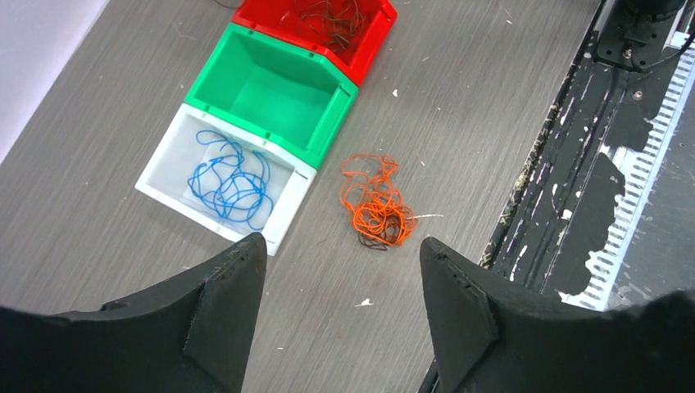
Compute the lateral displacement of the red bin at (x=338, y=29) from the center of the fingertips. Give it in mm.

10 mm to the left

How far past the fingertips, in the pointing direction, is the red bin at (x=338, y=29)?
[A] 120 mm
[B] 832 mm
[C] 228 mm
[D] 436 mm

D

